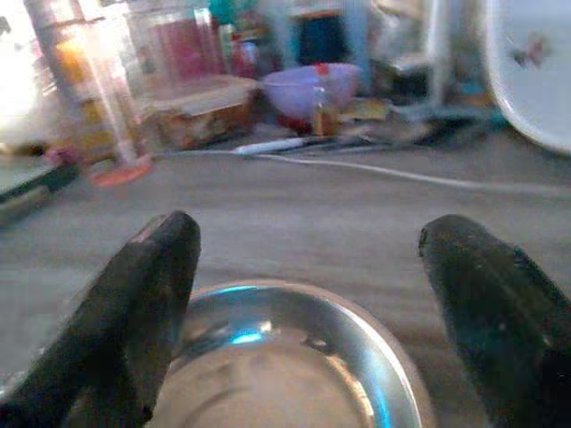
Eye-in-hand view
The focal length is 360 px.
Input: What's the z-distance of the plate near (x=285, y=374) from the camera?
1) 275 mm
2) 159 mm
3) 92 mm
4) 477 mm
Output: 2) 159 mm
Input: Is the spot at pixel (x=216, y=336) less than 95 mm out from the lens?
1) No
2) Yes
Output: 1) No
Input: Pick the nearer of the spot at pixel (x=144, y=188) and the spot at pixel (x=195, y=145).
1) the spot at pixel (x=144, y=188)
2) the spot at pixel (x=195, y=145)
Output: 1) the spot at pixel (x=144, y=188)
Input: Find the real distance, not the image one, between the plate near (x=285, y=374) and the spot at pixel (x=416, y=41).
1) 118 mm
2) 465 mm
3) 294 mm
4) 186 mm
Output: 2) 465 mm
Input: I'd like to know which is nearer the camera: the spot at pixel (x=518, y=71) or the spot at pixel (x=416, y=41).
1) the spot at pixel (x=518, y=71)
2) the spot at pixel (x=416, y=41)
Output: 1) the spot at pixel (x=518, y=71)
Input: How much distance separates the camera from the spot at pixel (x=152, y=406)?
1) 105 mm
2) 72 mm
Output: 2) 72 mm
Input: I'd like the distance from the camera to the spot at pixel (x=382, y=368).
1) 228 mm
2) 140 mm
Output: 2) 140 mm
Input: Judging from the image, how far is the spot at pixel (x=216, y=336) from the spot at pixel (x=152, y=406)?
1) 156 mm
2) 226 mm
3) 75 mm
4) 108 mm
Output: 4) 108 mm
